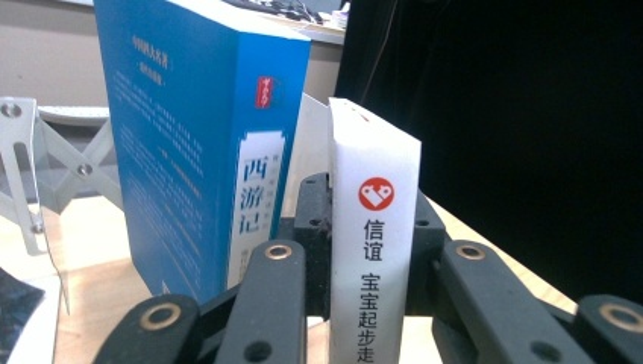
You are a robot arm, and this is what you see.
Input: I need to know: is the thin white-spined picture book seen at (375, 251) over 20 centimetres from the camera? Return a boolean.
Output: false
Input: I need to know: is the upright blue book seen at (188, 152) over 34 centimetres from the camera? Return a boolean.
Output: false
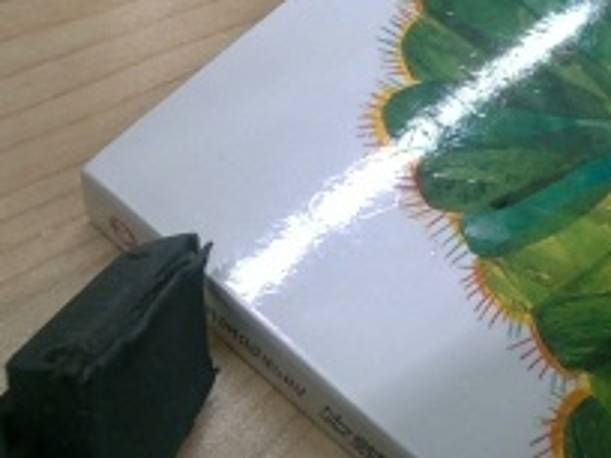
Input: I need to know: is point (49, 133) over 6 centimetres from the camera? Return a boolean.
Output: true
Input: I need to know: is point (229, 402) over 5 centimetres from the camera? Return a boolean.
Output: true
